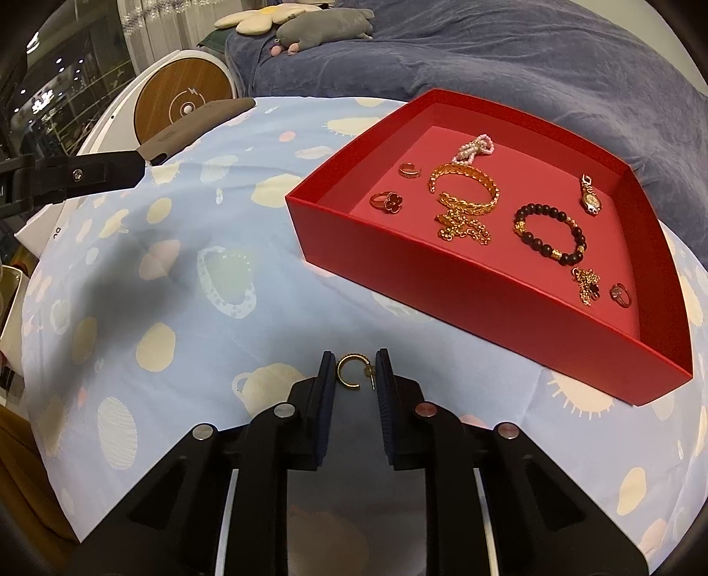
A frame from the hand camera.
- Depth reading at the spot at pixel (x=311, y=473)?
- 9.9cm
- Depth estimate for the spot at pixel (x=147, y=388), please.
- 12.1cm
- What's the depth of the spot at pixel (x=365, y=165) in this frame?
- 17.8cm
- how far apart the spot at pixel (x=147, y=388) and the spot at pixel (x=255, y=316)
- 8.6cm
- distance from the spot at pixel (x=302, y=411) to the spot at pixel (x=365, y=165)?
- 16.1cm
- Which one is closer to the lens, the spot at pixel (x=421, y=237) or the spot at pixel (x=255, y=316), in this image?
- the spot at pixel (x=255, y=316)
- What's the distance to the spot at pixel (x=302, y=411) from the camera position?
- 7.8cm
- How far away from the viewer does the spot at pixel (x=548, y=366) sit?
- 11.2cm
